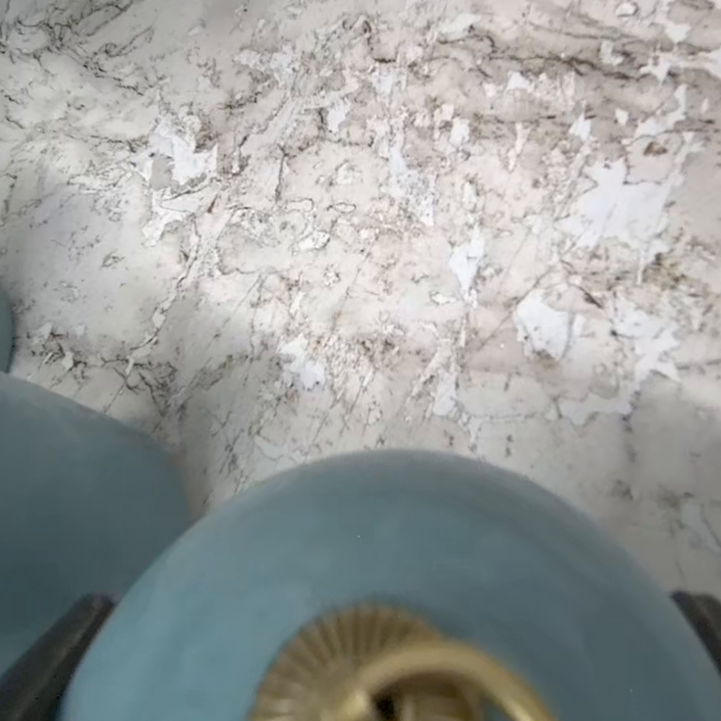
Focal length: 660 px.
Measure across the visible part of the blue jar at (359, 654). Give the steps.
Physical size: about 6.8 cm
Edge pixels: (85, 654), (706, 654)
Size in the image = 706 - 85 = 621 px
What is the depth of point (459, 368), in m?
0.17
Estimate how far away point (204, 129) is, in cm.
24.4
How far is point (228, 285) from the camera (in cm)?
20.9
